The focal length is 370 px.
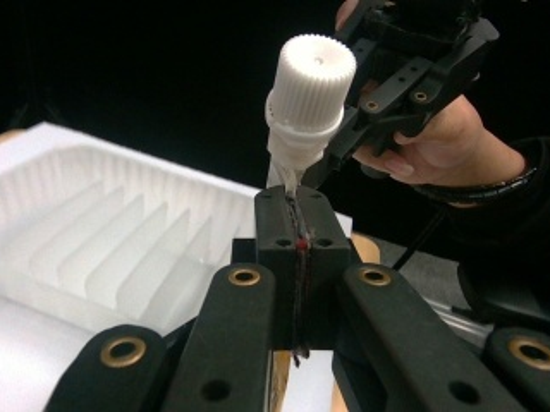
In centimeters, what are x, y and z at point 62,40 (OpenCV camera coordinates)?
(-71.3, -55.8, 120.5)

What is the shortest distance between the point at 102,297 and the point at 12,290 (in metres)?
0.093

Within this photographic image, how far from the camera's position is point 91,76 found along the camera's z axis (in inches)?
48.64

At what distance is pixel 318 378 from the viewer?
0.316 metres

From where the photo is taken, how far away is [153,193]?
372 millimetres

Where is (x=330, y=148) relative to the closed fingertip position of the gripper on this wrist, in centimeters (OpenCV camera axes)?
(2.1, -3.2, 4.5)

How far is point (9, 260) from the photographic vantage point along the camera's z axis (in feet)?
0.892

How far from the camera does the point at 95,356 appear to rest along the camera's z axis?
5.0 centimetres

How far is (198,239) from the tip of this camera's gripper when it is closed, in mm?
240

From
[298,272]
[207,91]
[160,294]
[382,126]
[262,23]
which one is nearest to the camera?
[298,272]

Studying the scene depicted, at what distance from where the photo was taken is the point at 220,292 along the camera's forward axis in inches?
2.51

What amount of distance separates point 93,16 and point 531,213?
4.235 feet

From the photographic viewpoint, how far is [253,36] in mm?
1030

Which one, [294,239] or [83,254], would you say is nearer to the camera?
[294,239]

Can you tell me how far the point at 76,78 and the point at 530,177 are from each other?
1378 mm

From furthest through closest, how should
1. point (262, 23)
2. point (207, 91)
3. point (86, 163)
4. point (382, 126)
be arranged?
point (207, 91)
point (262, 23)
point (86, 163)
point (382, 126)

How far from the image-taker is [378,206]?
1.362 metres

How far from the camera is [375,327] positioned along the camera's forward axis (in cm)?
5.8

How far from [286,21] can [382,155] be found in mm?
887

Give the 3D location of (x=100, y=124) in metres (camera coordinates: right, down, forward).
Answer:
(-0.636, -0.298, 1.321)

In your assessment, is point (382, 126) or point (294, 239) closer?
point (294, 239)

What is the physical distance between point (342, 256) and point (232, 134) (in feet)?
3.802

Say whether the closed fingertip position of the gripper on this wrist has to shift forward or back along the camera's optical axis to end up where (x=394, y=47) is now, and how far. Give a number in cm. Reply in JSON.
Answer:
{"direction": "forward", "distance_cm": 7.8}

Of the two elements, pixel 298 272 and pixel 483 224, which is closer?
pixel 298 272

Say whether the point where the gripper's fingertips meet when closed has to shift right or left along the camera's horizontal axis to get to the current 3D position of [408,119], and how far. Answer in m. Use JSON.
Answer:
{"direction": "right", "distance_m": 0.054}

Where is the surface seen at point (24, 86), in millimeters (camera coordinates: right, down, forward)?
(-925, -442, 1318)

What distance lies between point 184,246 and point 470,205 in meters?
0.238
